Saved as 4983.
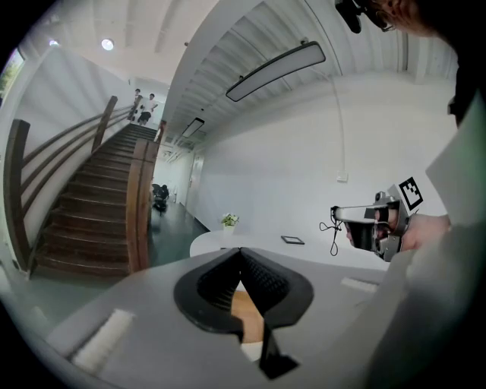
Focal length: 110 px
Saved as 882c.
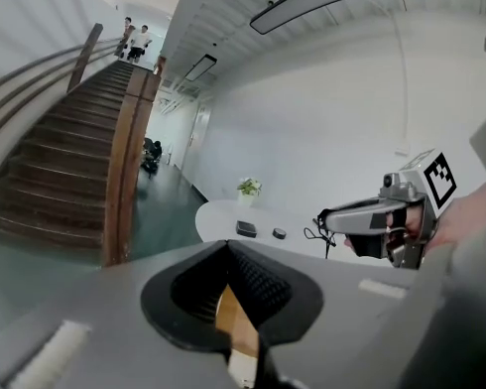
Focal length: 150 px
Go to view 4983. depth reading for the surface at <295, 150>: 1.16 m.
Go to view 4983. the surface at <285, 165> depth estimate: 1.25 m.
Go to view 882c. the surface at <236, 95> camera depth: 2.10 m.
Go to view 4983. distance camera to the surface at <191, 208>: 3.43 m.
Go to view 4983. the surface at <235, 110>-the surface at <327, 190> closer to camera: The surface at <327, 190>.
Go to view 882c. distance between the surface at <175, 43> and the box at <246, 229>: 2.75 m.
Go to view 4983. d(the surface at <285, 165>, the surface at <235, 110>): 1.62 m.
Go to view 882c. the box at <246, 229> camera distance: 0.50 m.
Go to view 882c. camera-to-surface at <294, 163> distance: 1.32 m.
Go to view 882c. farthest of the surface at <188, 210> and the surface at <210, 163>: The surface at <210, 163>.
